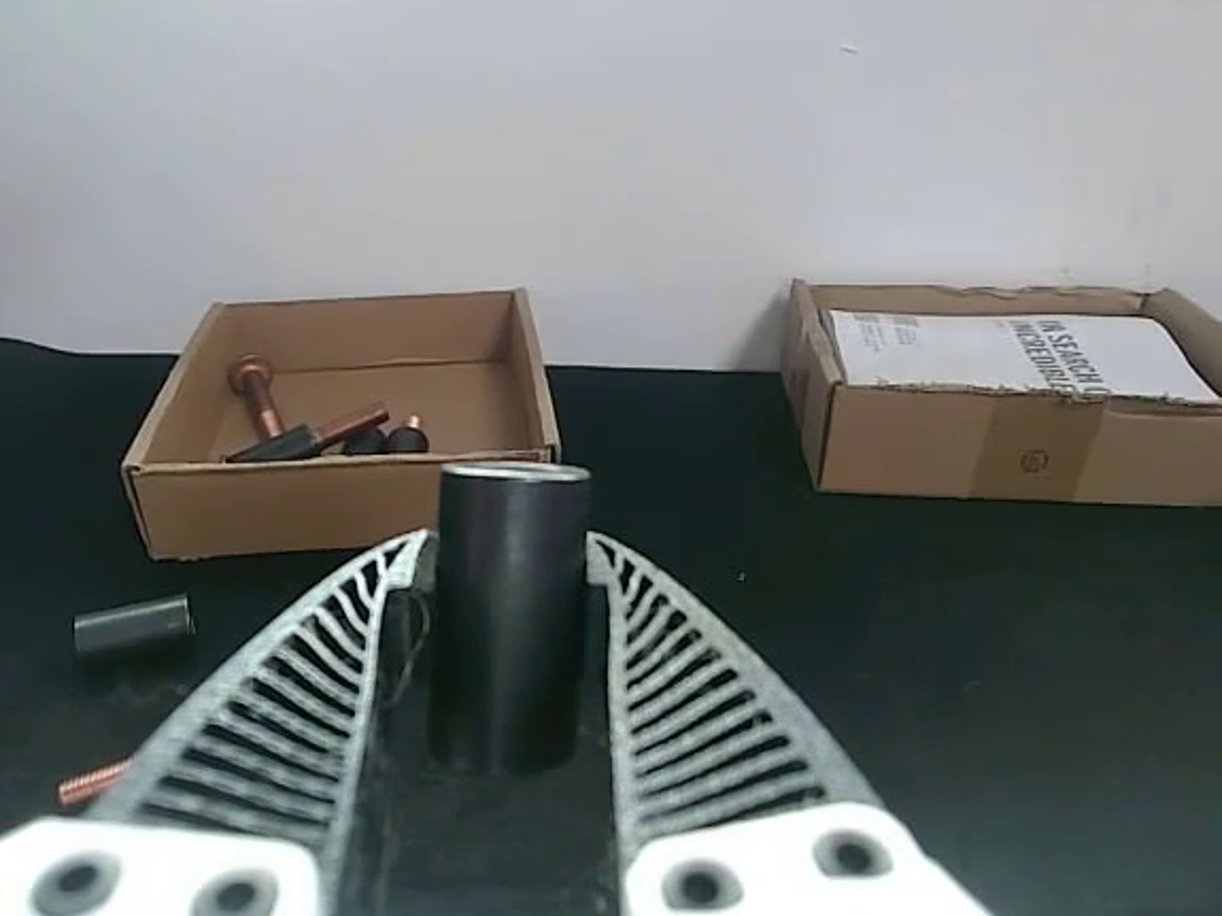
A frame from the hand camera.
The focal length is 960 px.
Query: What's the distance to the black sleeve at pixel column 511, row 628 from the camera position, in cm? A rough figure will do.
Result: 12 cm.
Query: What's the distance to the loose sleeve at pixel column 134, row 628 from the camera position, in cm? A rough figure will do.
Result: 32 cm.
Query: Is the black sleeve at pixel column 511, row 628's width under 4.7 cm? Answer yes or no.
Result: Yes.
